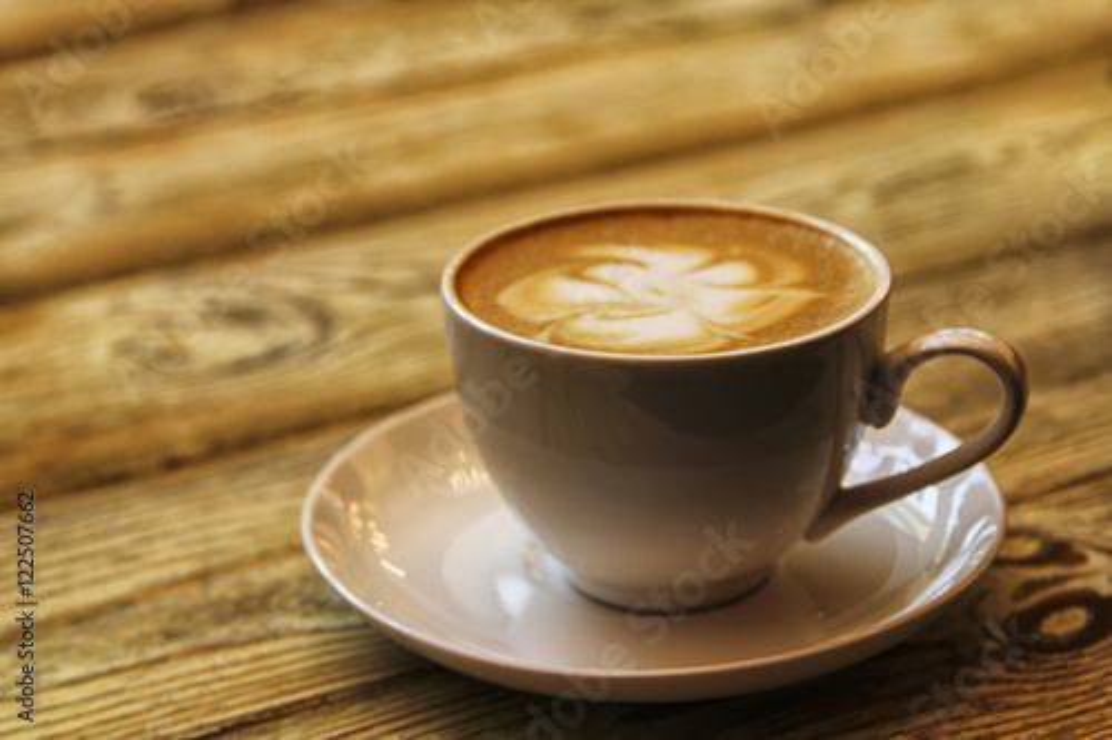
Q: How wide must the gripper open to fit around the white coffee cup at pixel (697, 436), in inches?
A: 3.2 in
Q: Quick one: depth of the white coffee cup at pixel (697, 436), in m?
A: 0.436 m
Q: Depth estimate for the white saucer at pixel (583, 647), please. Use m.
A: 0.451 m
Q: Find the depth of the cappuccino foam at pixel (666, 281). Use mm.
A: 477 mm
